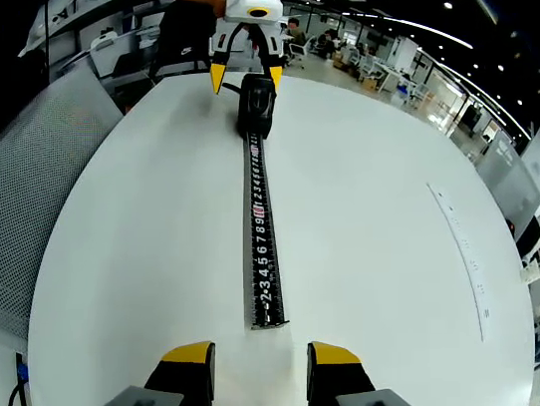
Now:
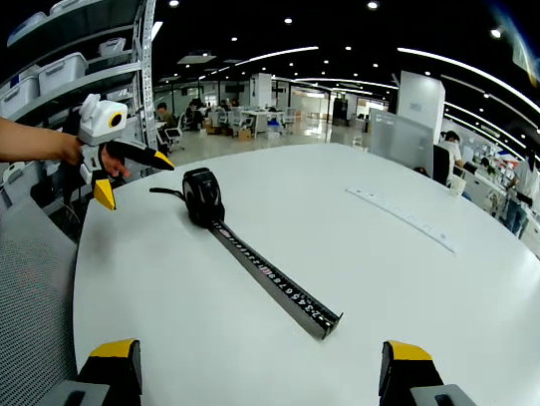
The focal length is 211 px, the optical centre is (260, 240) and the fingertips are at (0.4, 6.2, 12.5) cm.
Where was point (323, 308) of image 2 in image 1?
[278, 296]
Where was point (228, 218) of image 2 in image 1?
[273, 139]
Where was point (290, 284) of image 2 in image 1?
[269, 243]
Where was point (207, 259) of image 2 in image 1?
[218, 171]
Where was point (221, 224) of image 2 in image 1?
[259, 141]
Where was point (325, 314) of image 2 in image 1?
[274, 305]
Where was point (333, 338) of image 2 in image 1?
[264, 334]
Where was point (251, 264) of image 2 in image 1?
[249, 196]
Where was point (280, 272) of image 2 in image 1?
[270, 223]
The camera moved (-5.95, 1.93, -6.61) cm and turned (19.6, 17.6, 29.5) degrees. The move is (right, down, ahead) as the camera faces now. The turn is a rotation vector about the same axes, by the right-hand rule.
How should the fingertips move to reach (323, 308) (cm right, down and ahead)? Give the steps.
In image 1: (278, 296)
Lens distortion: small
Without the rotation = (278, 296) rotated by (-19.6, -17.6, -29.5) degrees = (263, 379)
Shift in y = 379 - 308 = 71 px
Pixels from centre = 379 - 240 = 139 px
Depth = (focal length * move down - pixels from centre * move ahead) / shift = (211 * 1.93 - 139 * (-6.61)) / 71 = (407.23 - (-918.79)) / 71 = 1326.02 / 71 = 18.7 cm
Right of the camera ~ 5.9 cm
Down from the camera ~ 6.5 cm
From the fingertips = (right, down, depth) - fingertips = (5.9, 6.5, 18.7) - (0.4, 6.2, 12.5) = (5.5, 0.3, 6.2) cm
Would closing now pinch that exact spot? no
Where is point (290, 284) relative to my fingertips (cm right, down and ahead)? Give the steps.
In image 1: (269, 243)
Lens distortion: small
Without the rotation = (269, 243) rotated by (-19.6, -17.6, -29.5) degrees = (224, 329)
Shift in x = 224 - 290 = -66 px
Pixels from centre = 224 - 260 = -36 px
Depth = (focal length * move right - pixels from centre * move ahead) / shift = (211 * (-5.95) - (-36) * (-6.61)) / (-66) = (-1255.45 - 237.96) / (-66) = -1493.41 / (-66) = 22.6 cm
Right of the camera ~ 3.2 cm
Down from the camera ~ 4.9 cm
From the fingertips = (right, down, depth) - fingertips = (3.2, 4.9, 22.6) - (0.4, 6.2, 12.5) = (2.8, -1.3, 10.1) cm
Would closing now pinch that exact spot? no
